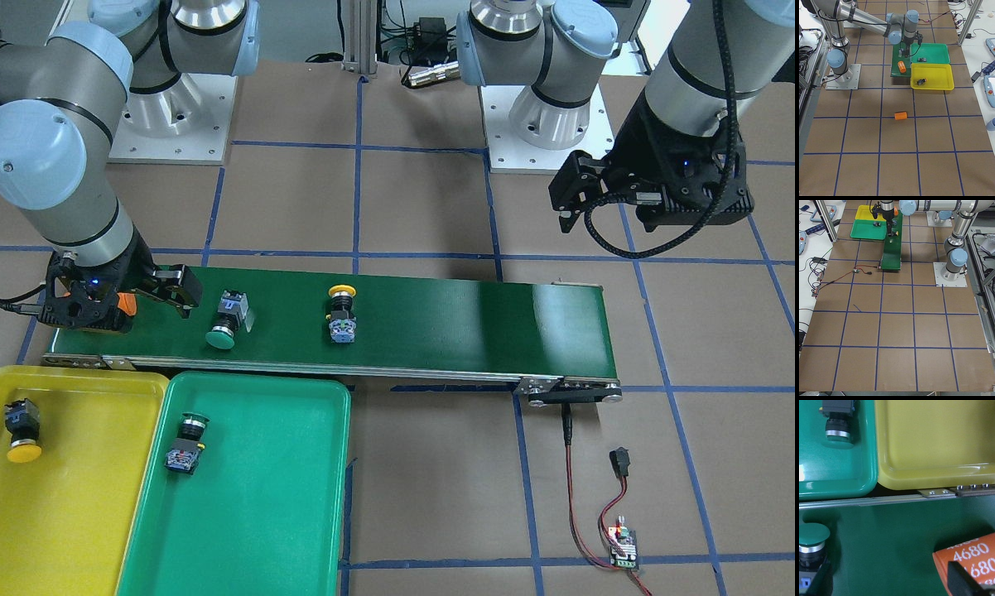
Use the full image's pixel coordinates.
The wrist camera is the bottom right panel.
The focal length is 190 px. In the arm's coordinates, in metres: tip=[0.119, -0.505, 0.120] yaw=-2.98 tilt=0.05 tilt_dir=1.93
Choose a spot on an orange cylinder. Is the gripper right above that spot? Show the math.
Orange cylinder: at (971, 557)
Spot straight below the gripper: (883, 532)
Error right in the picture ≈ 0.103 m
Error up in the picture ≈ -0.026 m
Picture right, in the arm's axes = (cos(yaw), sin(yaw)) = (cos(-2.98), sin(-2.98)) = (-0.987, -0.161)
Picture up, in the arm's axes = (-sin(yaw), cos(yaw)) = (0.161, -0.987)
Move = error right × picture right + error up × picture up = 0.103 × (-0.987, -0.161) + (-0.026) × (0.161, -0.987) = (-0.106, 0.009) m
Target = tip + move = (0.119, -0.505) + (-0.106, 0.009) = (0.013, -0.496) m
Length of the move = √((-0.106)² + 0.009²) = 0.106 m
Lined up (within 0.02 m)? 0.106 ≥ 0.02, so no
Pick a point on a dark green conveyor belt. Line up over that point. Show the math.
Dark green conveyor belt: at (882, 534)
Spot straight below the gripper: (883, 532)
Error right in the picture ≈ -0.002 m
Error up in the picture ≈ -0.004 m
Picture right, in the arm's axes = (cos(yaw), sin(yaw)) = (cos(-2.98), sin(-2.98)) = (-0.987, -0.161)
Picture up, in the arm's axes = (-sin(yaw), cos(yaw)) = (0.161, -0.987)
Move = error right × picture right + error up × picture up = -0.002 × (-0.987, -0.161) + (-0.004) × (0.161, -0.987) = (0.001, 0.004) m
Target = tip + move = (0.119, -0.505) + (0.001, 0.004) = (0.120, -0.501) m
Length of the move = √(0.001² + 0.004²) = 0.004 m
Already lined up (within 0.02 m)? 0.004 < 0.02, so yes
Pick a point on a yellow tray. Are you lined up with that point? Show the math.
Yellow tray: at (939, 473)
Spot straight below the gripper: (883, 532)
Error right in the picture ≈ 0.075 m
Error up in the picture ≈ 0.073 m
Picture right, in the arm's axes = (cos(yaw), sin(yaw)) = (cos(-2.98), sin(-2.98)) = (-0.987, -0.161)
Picture up, in the arm's axes = (-sin(yaw), cos(yaw)) = (0.161, -0.987)
Move = error right × picture right + error up × picture up = 0.075 × (-0.987, -0.161) + 0.073 × (0.161, -0.987) = (-0.062, -0.084) m
Target = tip + move = (0.119, -0.505) + (-0.062, -0.084) = (0.057, -0.589) m
Length of the move = √((-0.062)² + (-0.084)²) = 0.104 m
Lined up (within 0.02 m)? 0.104 ≥ 0.02, so no
